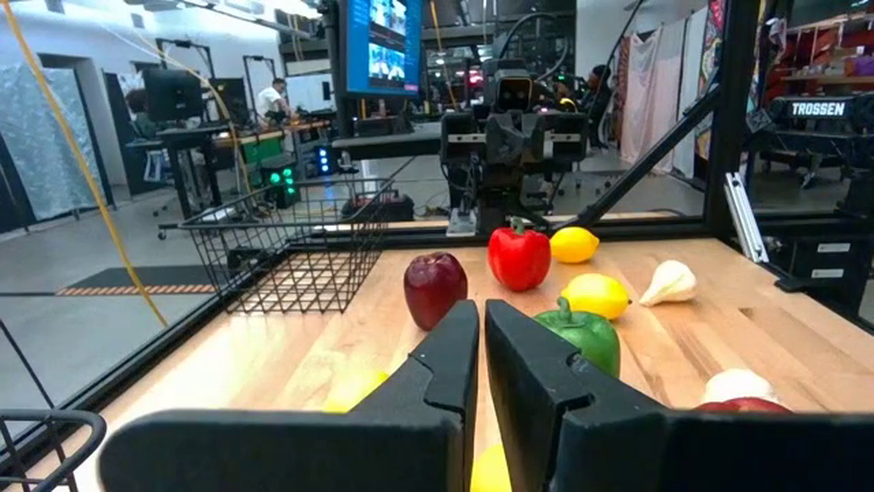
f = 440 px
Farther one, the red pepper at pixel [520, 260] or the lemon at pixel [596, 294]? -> The red pepper
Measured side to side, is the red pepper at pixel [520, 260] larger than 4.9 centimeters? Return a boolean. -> True
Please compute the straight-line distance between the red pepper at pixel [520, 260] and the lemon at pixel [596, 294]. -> 106 millimeters
